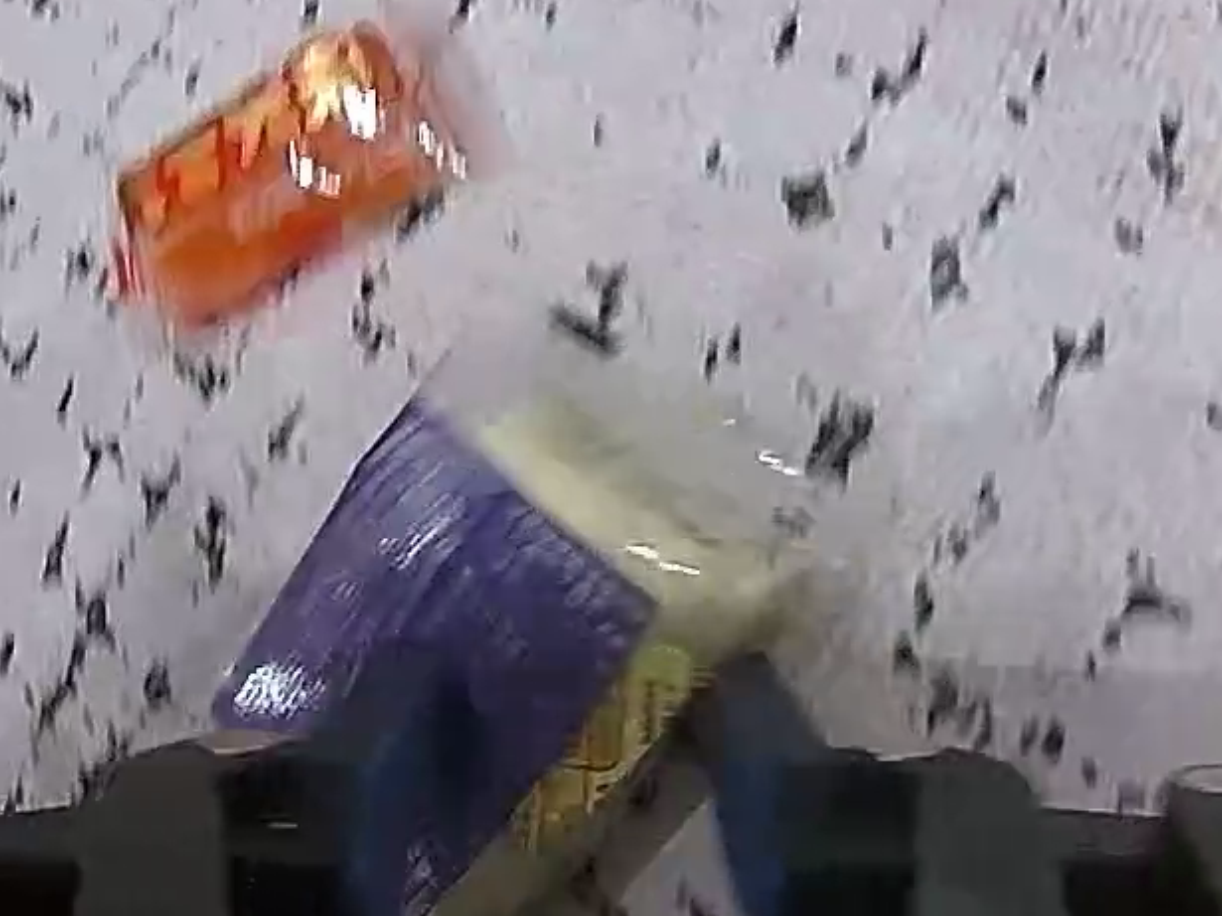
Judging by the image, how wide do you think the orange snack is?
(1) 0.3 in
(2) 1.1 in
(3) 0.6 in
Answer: (2)
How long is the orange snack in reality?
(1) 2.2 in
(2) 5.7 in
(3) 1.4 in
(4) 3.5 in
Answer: (1)
